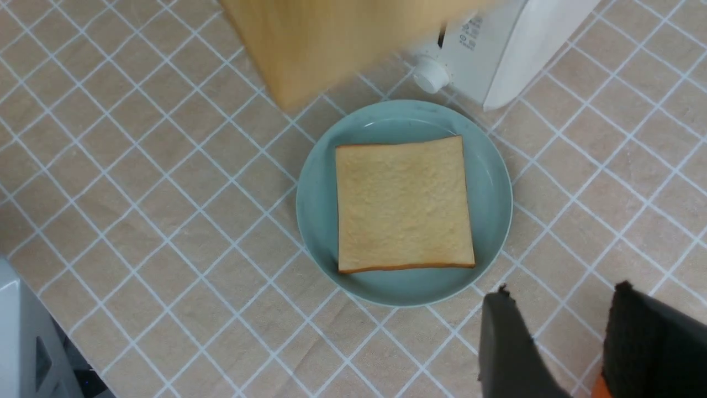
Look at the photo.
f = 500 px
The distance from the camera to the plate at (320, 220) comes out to 17.7 inches.
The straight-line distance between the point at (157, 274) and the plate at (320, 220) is 6.2 inches.
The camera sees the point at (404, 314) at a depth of 17.0 inches.
